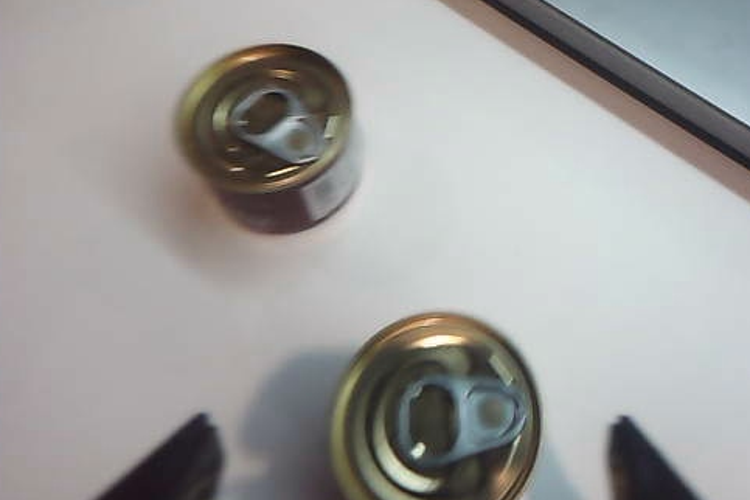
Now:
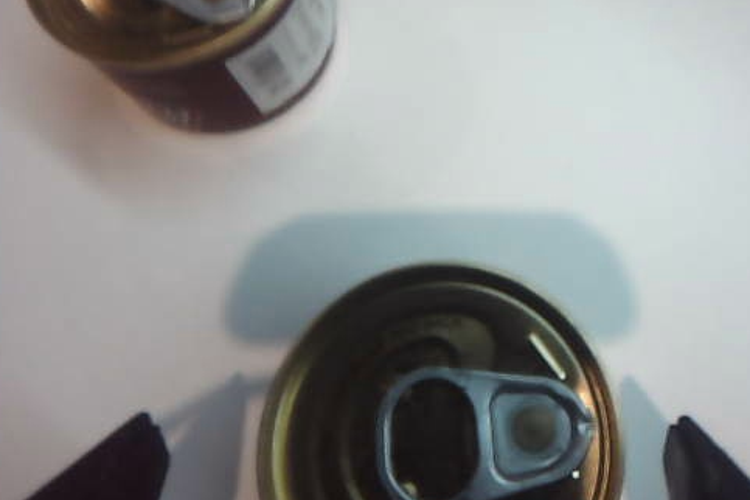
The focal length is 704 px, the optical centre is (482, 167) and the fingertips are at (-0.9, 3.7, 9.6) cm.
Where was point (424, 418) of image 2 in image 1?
[427, 408]
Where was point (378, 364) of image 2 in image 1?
[400, 374]
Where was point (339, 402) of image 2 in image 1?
[377, 397]
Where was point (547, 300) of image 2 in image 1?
[501, 336]
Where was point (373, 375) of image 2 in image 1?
[398, 380]
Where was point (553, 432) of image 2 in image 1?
[503, 415]
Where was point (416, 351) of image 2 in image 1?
[423, 368]
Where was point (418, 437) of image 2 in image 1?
[424, 419]
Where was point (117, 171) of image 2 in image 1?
[210, 260]
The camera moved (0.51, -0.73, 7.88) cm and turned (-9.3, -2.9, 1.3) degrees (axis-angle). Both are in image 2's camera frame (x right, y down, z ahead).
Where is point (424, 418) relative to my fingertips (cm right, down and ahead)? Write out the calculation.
In image 1: (427, 408)
Lens distortion: small
Corrected for the turn = (427, 408) rotated by (9.3, 2.9, -1.3) degrees = (468, 286)
Disparity in y = 286 − 418 = -132 px
Pixels from centre = 286 − 167 = 119 px
Depth = (focal length × move down − pixels from centre × move ahead) / disparity = (704 × (-0.73) − 119 × 7.88) / (-132) = (-513.92 − 937.72) / (-132) = -1451.64 / (-132) = 11.0 cm
Right of the camera = (x − centre x) × depth / focal length = (424 − 482) × 11.0 / 704 = -0.9 cm
Down from the camera = (y − centre y) × depth / focal length = (418 − 167) × 11.0 / 704 = 3.9 cm
Offset = (right, down, depth) − fingertips = (-0.9, 3.9, 11.0) − (-0.9, 3.7, 9.6) = (0.0, 0.2, 1.4) cm
Between the fingers? maybe
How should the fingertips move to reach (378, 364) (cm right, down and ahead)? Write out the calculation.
In image 1: (400, 374)
Lens distortion: small
Corrected for the turn = (400, 374) rotated by (9.3, 2.9, -1.3) degrees = (441, 255)
Disparity in y = 255 − 364 = -109 px
Pixels from centre = 255 − 167 = 88 px
Depth = (focal length × move down − pixels from centre × move ahead) / disparity = (704 × (-0.73) − 88 × 7.88) / (-109) = (-513.92 − 693.44) / (-109) = -1207.36 / (-109) = 11.1 cm
Right of the camera = (x − centre x) × depth / focal length = (378 − 482) × 11.1 / 704 = -1.6 cm
Down from the camera = (y − centre y) × depth / focal length = (364 − 167) × 11.1 / 704 = 3.1 cm
Offset = (right, down, depth) − fingertips = (-1.6, 3.1, 11.1) − (-0.9, 3.7, 9.6) = (-0.7, -0.6, 1.5) cm
Between the fingers? no
